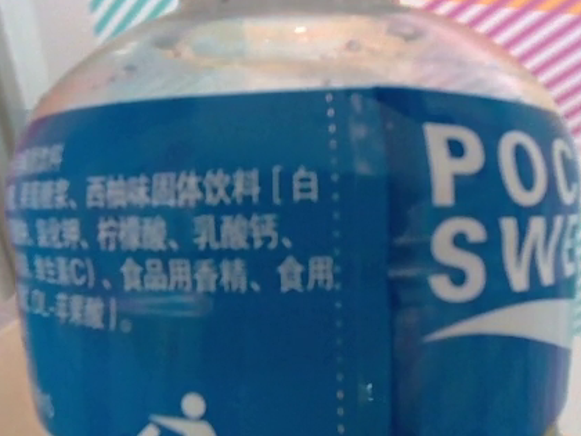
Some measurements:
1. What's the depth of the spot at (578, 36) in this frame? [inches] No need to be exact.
9 in
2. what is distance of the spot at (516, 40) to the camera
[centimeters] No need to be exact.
25 cm
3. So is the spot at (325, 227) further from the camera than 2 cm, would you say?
Yep
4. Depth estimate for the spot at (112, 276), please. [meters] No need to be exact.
0.05 m
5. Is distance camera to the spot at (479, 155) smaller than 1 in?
Nope
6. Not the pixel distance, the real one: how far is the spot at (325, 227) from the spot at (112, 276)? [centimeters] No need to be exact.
2 cm
